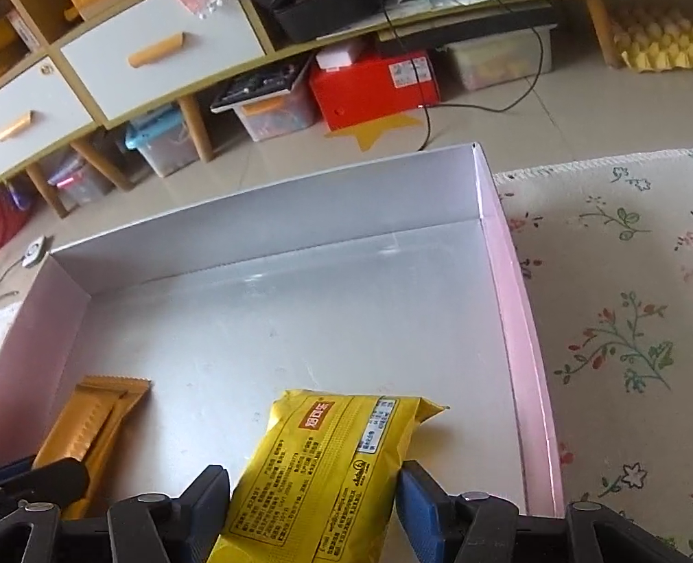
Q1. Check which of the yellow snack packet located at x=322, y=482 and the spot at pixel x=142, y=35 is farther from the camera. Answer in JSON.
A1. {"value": "spot at pixel x=142, y=35"}

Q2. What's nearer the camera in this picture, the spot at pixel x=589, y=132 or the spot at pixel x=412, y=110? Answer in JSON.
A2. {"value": "spot at pixel x=589, y=132"}

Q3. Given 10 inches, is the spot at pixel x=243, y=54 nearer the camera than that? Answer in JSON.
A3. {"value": false}

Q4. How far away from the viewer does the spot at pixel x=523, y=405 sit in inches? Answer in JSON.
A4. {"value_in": 6.2}

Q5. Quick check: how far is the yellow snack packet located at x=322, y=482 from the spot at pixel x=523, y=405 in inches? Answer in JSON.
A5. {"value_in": 3.0}

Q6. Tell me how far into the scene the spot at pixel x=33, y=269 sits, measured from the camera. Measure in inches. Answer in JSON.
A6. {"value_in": 39.7}

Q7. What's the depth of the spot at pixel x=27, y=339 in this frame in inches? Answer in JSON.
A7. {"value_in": 9.1}

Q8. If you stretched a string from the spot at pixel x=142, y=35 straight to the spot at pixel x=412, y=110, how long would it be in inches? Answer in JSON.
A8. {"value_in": 19.6}

